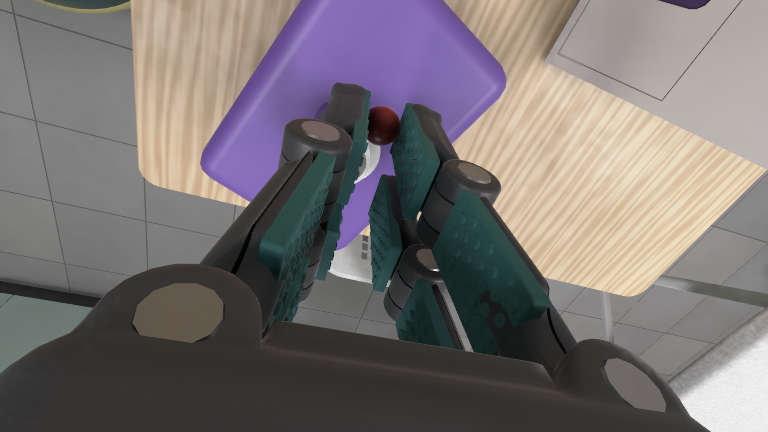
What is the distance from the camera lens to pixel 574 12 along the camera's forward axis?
0.28 m

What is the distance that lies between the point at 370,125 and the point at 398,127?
0.01 metres

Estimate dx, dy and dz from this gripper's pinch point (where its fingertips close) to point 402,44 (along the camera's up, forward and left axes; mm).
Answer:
(71, 50, -14)

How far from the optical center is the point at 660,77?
23.9cm

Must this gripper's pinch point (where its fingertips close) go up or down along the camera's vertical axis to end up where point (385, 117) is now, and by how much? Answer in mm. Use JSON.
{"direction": "up", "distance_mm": 21}

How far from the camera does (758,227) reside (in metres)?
1.46

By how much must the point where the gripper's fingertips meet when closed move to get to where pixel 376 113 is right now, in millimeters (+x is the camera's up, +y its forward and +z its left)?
(22, -3, -2)

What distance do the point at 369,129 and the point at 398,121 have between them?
0.036 feet

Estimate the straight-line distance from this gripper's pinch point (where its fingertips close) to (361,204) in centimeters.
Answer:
10.2

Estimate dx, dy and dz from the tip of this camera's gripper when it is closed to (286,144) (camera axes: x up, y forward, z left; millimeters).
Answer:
(3, -47, 17)

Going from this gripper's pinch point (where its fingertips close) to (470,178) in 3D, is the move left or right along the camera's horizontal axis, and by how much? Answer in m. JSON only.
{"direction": "right", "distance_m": 0.026}

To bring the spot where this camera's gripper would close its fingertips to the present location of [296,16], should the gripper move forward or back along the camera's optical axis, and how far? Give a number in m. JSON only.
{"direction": "forward", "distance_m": 0.046}

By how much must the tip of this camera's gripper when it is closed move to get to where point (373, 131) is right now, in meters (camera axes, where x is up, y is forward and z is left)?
(0.016, -0.002, -0.001)

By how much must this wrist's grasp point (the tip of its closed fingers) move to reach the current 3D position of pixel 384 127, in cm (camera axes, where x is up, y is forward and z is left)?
(1.7, -0.3, -0.5)

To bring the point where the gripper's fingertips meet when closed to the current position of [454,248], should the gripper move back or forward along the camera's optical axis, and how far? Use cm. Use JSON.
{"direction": "back", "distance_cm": 4.5}

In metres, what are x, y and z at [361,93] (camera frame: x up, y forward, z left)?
(0.040, 0.118, 0.007)

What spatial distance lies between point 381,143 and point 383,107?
1.2cm

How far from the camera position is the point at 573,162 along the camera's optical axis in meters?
0.36

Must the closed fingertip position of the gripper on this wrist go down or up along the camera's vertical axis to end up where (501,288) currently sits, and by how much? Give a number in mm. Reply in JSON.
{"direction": "down", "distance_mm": 26}

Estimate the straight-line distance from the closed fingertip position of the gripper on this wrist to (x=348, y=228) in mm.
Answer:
115
